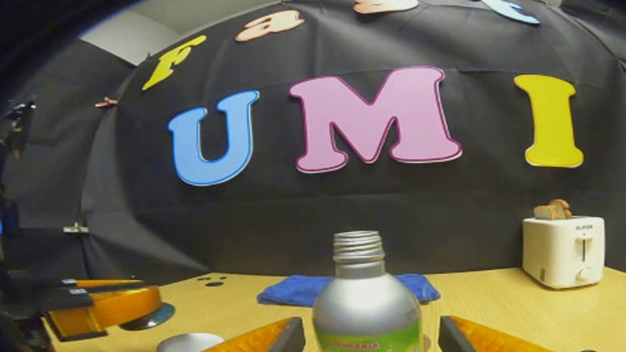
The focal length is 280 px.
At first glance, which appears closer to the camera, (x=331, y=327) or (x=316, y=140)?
(x=331, y=327)

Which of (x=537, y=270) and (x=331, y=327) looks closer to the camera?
(x=331, y=327)

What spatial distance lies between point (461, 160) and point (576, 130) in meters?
0.352

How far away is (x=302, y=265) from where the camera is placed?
0.650 metres

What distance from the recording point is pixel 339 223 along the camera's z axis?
0.610 metres

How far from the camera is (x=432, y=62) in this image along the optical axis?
21.49 inches

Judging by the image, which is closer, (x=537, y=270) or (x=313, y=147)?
(x=537, y=270)

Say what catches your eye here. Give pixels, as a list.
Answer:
- teacup [188,344]
- table [610,311]
- water bottle [368,335]

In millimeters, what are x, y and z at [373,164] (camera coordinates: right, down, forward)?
(132, -31, 580)

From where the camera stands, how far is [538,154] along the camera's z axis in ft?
1.499

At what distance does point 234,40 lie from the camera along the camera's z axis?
732 millimetres

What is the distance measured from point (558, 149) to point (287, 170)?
2.188 ft

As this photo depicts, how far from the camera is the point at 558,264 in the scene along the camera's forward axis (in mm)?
294

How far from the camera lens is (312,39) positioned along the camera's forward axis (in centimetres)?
64.8

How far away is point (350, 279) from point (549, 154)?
628 millimetres

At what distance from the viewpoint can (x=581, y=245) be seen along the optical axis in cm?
26.8

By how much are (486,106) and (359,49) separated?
1.126 ft

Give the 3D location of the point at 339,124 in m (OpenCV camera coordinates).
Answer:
(0.057, -0.134, 0.599)
